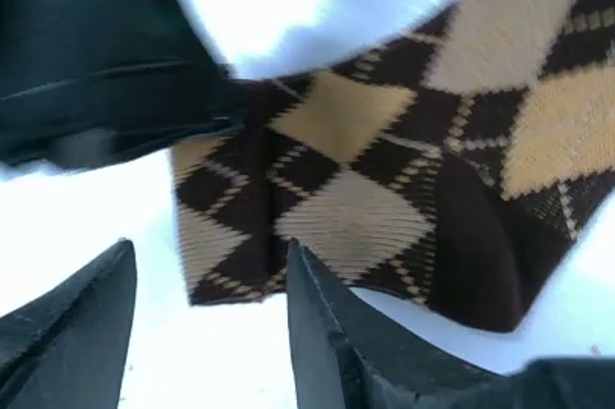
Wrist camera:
(1) Find the left/right offset of the brown-and-tan argyle sock relative to the tips of the gripper. Round it.
Solution: 7cm right
(2) how much further forward from the fingertips to the brown-and-tan argyle sock
Round it.
Solution: 5cm
